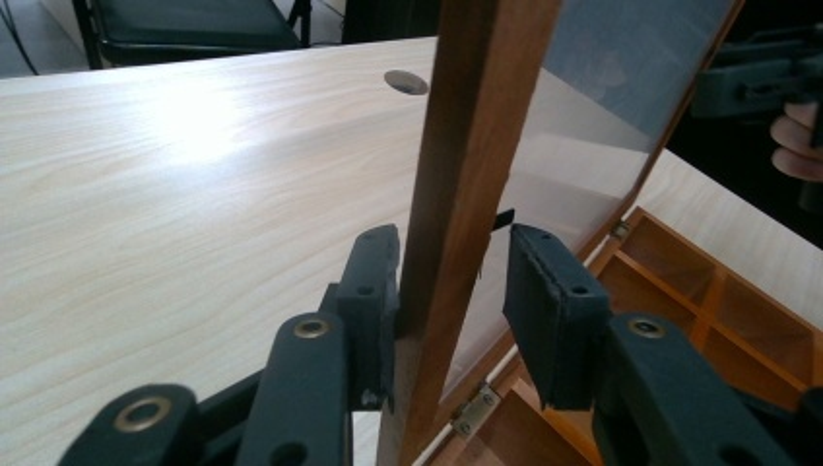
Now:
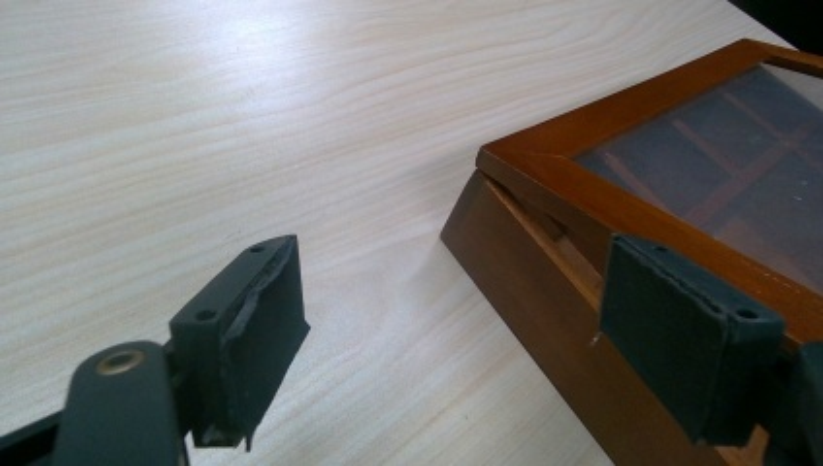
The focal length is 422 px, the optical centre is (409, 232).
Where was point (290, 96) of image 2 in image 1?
[179, 313]
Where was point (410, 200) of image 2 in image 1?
hidden
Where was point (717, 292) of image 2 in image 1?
on the gripper
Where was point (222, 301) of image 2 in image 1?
on the gripper
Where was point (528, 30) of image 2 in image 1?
hidden
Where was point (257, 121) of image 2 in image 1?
[134, 358]
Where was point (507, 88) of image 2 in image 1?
hidden
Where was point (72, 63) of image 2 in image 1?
out of view
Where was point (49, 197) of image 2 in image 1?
out of view
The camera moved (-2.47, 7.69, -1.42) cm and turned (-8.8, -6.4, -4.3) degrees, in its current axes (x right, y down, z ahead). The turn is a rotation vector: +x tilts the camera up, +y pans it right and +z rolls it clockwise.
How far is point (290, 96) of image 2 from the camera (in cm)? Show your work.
Match in image 1: (179, 313)
Lens distortion: small
Without the rotation = (179, 313) rotated by (8.8, 6.4, 4.3) degrees = (237, 230)
Parallax in y = 230 − 96 = 134 px
Pixels from centre = 230 − 232 = -2 px
Depth = (focal length × move down − pixels from centre × move ahead) ÷ parallax = (422 × 7.69 − (-2) × (-1.42)) ÷ 134 = (3245.18 − 2.84) ÷ 134 = 3242.34 ÷ 134 = 24.2 cm
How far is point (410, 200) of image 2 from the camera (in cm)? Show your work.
Match in image 1: hidden, so can't triangulate
Estimated depth ≈ 21.7 cm
